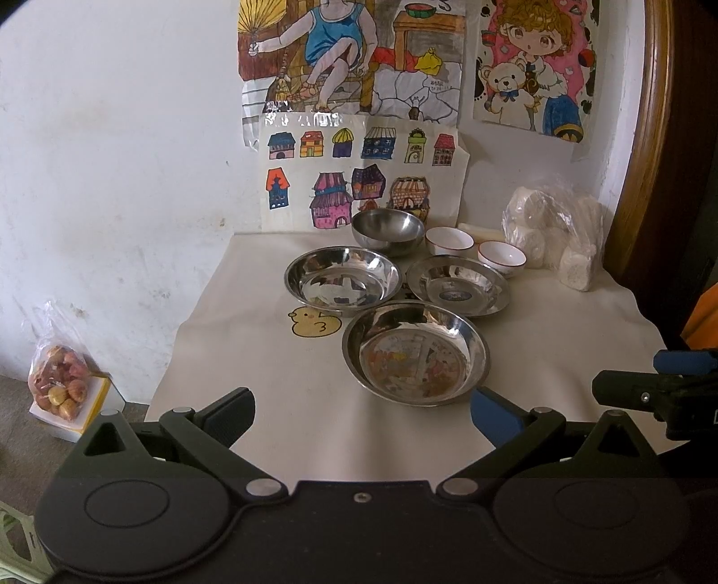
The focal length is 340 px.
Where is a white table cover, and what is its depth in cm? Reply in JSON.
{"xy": [320, 426], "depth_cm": 32.2}
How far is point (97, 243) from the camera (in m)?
0.609
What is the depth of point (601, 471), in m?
0.054
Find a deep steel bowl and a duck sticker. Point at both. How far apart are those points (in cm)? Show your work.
Deep steel bowl: pixel (412, 351), depth ≈ 39.7 cm
Duck sticker: pixel (310, 323), depth ≈ 44.2 cm
Gap across the image ≈ 13.3 cm
Depth gap = 44.2 − 39.7 = 4.5 cm
Distance = √(gap across the image² + depth gap²) = √(13.3² + 4.5²) = 14.0 cm
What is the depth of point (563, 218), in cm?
48.9
